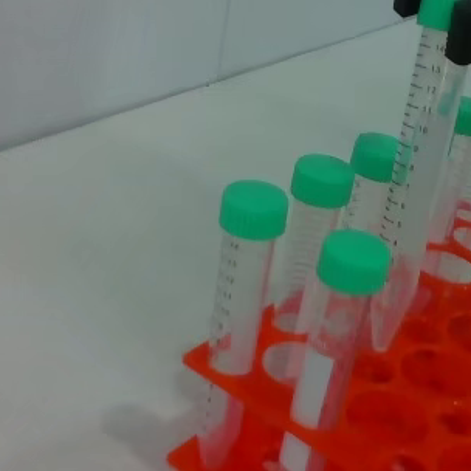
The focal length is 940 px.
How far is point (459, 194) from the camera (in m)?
0.43
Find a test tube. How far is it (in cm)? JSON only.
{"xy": [352, 267], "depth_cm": 26.8}
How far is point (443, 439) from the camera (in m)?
0.31
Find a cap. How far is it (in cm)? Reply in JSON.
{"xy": [253, 205], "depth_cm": 28.5}
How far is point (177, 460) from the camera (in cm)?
33.9
